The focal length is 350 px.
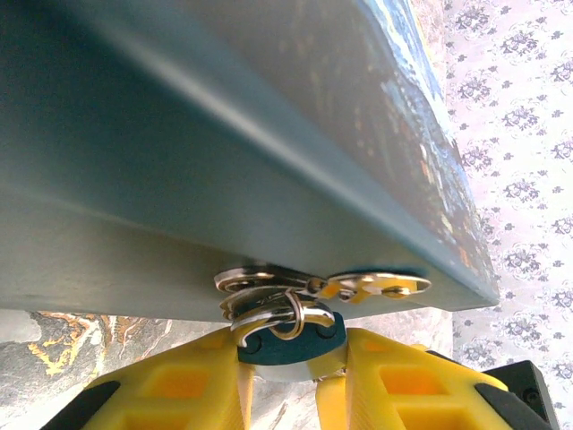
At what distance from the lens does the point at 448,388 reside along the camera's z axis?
6.2cm

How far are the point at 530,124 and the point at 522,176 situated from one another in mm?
82

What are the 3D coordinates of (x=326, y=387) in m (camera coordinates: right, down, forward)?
(0.012, 0.057, 0.116)

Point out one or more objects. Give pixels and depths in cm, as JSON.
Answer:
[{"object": "padlock", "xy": [288, 339], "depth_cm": 7.2}]

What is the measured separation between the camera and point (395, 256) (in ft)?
0.182

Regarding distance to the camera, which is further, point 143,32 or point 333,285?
point 333,285

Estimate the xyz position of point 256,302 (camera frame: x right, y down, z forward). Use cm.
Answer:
(-0.7, 1.8, 7.3)

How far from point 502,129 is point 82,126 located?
2.201 ft

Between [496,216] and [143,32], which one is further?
[496,216]

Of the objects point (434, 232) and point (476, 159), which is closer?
point (434, 232)

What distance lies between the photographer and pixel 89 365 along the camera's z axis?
0.113 meters

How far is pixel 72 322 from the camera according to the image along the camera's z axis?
0.109 metres

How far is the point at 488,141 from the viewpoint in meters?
0.587

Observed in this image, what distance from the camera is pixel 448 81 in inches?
24.13

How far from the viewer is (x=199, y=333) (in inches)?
5.88

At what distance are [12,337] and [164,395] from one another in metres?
0.062

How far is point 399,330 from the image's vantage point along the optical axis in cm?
36.3

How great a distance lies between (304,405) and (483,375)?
6.94 inches
